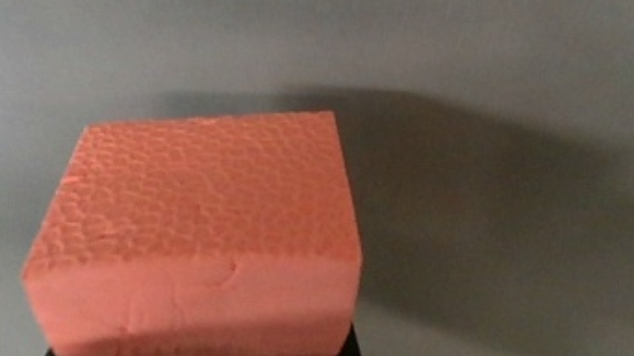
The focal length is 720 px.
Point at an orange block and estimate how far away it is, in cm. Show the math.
Location: (193, 264)
Edges: (44, 328), (351, 310)
Size in the image = √((351 - 44)² + (328 - 310)²) = 308 px
Real size ≈ 5.5 cm
Depth = focal length × real size / size in the image = 720 × 5.5 / 308 = 12.9 cm
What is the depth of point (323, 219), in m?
0.131
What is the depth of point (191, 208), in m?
0.135
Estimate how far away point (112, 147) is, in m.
0.154
